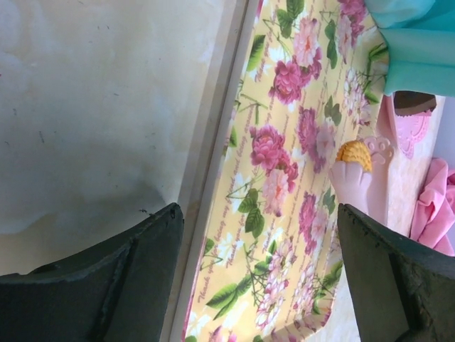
- For 'the gripper does not have the yellow-orange snack located at (353, 152) on its ___ side' to be inaccurate in the camera view, which word goes in the blank, right or left?
- Right
- Would the part of the floral tray located at (311, 81) be in the half of this photo touching the neighbouring image if the neighbour went on the left?
- No
